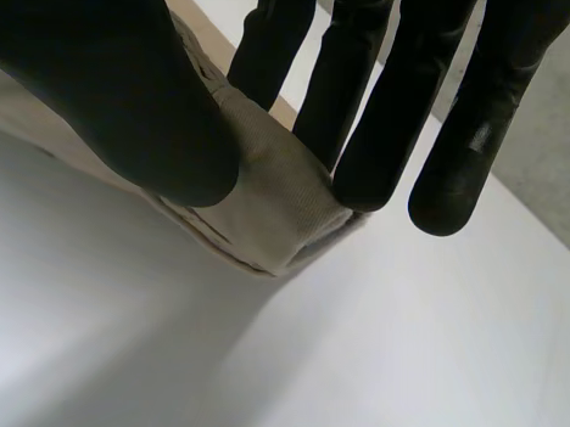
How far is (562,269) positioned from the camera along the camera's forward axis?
2.139 feet

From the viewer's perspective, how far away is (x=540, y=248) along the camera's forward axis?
66.0 cm

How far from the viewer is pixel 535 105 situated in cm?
68.8

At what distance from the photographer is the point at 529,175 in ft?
2.375

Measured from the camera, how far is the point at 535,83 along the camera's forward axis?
679mm

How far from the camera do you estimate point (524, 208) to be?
2.339ft

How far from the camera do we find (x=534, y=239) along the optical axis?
668mm

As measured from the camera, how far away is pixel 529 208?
74.1 cm
